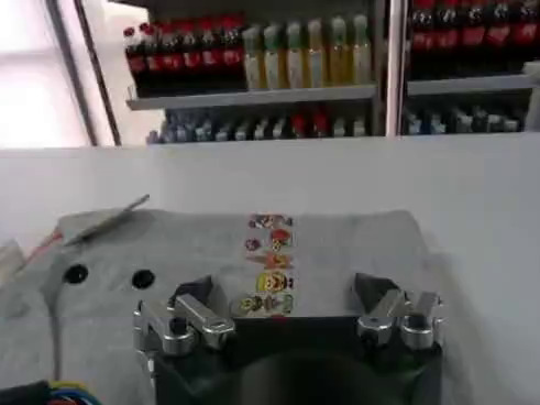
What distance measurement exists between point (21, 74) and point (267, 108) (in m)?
1.561

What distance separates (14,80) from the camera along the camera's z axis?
82.88 inches

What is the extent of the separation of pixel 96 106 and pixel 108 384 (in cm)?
215.5

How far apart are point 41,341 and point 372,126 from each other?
3.825ft

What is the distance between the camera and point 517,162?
0.401m

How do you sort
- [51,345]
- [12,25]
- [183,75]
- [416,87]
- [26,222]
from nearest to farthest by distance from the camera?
1. [51,345]
2. [26,222]
3. [416,87]
4. [183,75]
5. [12,25]

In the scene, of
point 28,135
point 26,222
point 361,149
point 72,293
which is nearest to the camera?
point 72,293

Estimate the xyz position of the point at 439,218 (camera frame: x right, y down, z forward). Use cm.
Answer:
(14.8, 1.4, 31.4)

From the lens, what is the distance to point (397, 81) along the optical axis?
1065mm

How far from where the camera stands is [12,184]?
0.494m

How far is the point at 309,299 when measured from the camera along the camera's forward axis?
23.9 cm

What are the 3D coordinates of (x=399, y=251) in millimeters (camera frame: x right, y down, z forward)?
(97, 37, 270)

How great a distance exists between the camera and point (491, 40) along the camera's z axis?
1.068m

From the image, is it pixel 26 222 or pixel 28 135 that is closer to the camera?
pixel 26 222

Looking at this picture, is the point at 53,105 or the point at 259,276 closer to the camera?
the point at 259,276

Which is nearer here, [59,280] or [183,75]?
[59,280]

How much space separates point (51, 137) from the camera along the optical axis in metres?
2.233

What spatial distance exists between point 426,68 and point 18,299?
122.0cm

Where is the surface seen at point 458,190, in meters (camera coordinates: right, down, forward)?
(0.185, -0.011, 0.354)

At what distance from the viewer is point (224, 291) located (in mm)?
254

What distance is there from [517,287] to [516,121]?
115.9cm

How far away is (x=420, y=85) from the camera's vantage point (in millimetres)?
1114

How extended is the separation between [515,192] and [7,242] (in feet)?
1.606
